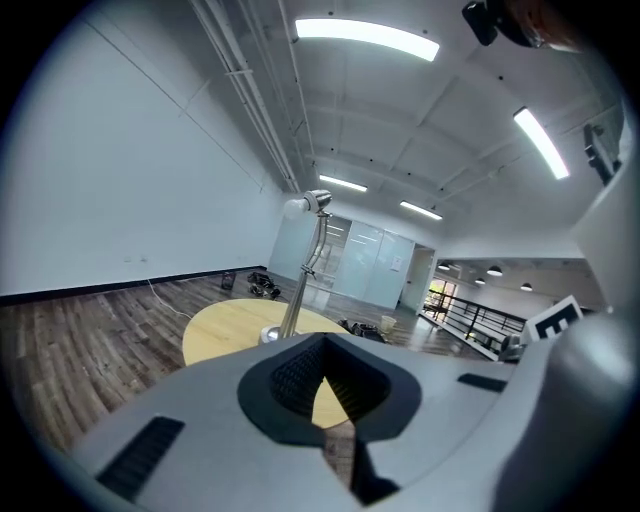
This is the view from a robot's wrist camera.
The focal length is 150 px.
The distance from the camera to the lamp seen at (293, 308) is 39 centimetres.
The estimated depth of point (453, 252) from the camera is 381 centimetres.
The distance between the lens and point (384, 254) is 463 centimetres.
